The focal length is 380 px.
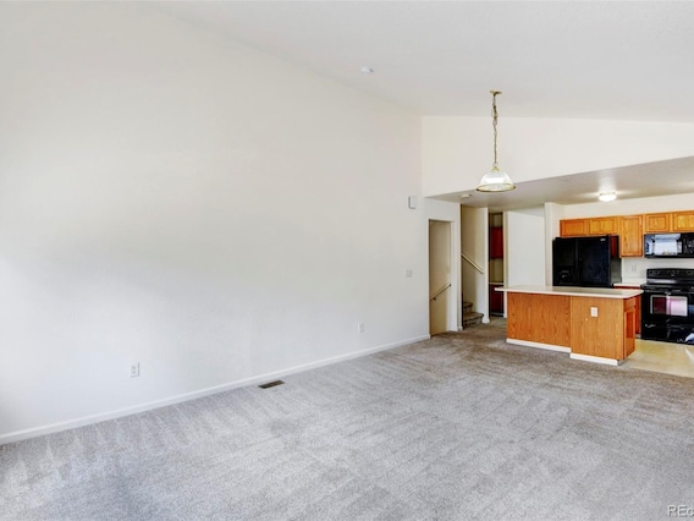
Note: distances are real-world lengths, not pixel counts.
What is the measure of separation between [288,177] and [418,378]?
110 inches

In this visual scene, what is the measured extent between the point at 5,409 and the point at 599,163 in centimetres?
617

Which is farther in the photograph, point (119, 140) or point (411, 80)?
point (411, 80)

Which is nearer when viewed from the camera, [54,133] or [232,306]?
[54,133]

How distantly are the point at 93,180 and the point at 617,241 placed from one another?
7.66 meters

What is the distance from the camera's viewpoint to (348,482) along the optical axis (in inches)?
92.7

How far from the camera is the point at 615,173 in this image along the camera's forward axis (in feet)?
14.8

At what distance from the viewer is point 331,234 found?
4.99 meters

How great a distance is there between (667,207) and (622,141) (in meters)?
3.05

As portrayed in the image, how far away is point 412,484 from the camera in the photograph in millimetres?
2308

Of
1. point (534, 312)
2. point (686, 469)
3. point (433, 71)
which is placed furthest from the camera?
point (534, 312)

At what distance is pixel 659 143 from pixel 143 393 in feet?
18.9

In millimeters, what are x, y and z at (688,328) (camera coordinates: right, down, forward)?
(5173, 1028, 5628)

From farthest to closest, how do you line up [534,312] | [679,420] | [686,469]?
[534,312]
[679,420]
[686,469]

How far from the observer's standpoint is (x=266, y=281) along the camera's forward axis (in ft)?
14.3

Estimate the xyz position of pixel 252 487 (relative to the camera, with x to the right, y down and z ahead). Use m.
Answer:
(-0.58, 1.39, 2.34)

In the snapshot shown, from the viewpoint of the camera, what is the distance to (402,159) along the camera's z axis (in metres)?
5.92

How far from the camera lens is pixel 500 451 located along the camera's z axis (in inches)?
105

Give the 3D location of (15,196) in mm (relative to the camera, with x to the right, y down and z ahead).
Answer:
(-2578, -498, 3011)

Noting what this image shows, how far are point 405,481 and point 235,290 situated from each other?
8.43ft

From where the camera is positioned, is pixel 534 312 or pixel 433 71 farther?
pixel 534 312

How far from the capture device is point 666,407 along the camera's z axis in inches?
132

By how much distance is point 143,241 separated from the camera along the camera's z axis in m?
3.55
